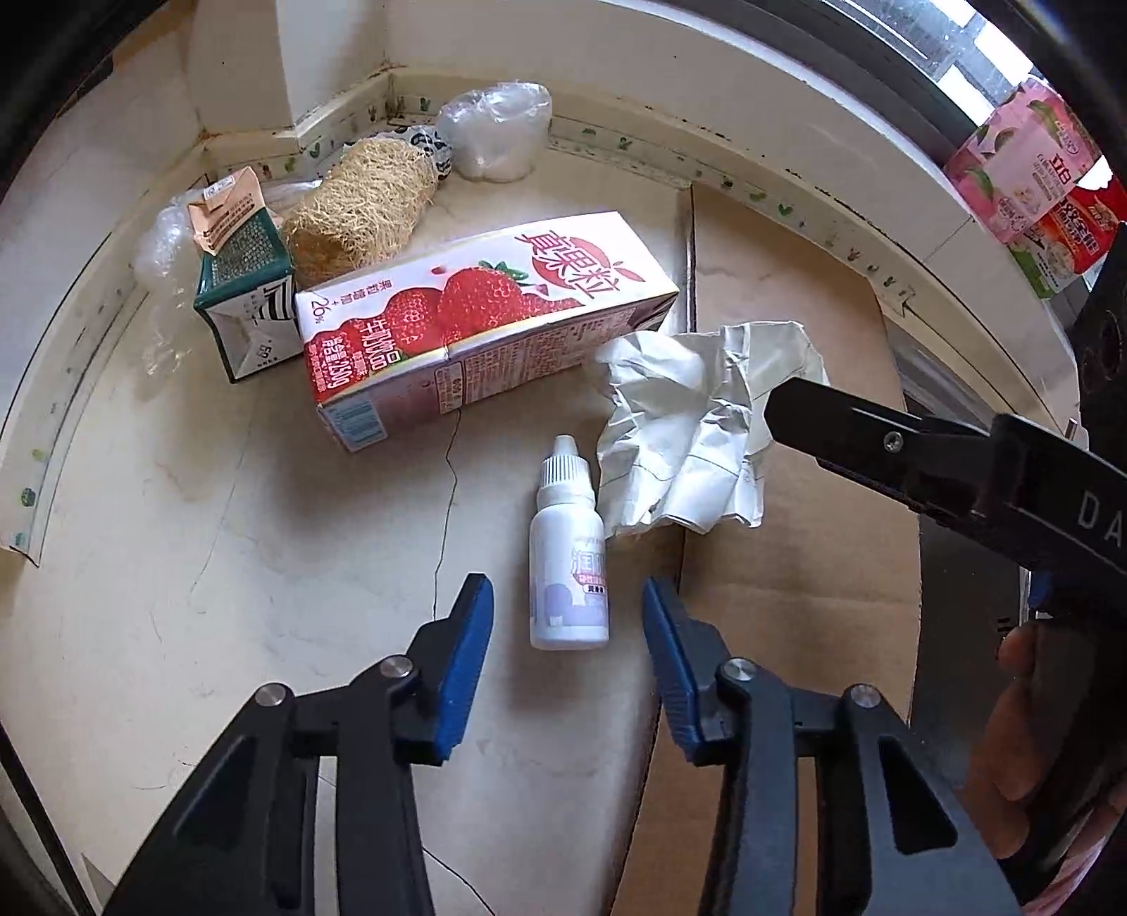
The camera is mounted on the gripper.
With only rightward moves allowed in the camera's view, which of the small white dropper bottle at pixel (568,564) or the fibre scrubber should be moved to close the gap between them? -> the fibre scrubber
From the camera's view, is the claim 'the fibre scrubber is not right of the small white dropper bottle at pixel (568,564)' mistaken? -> no
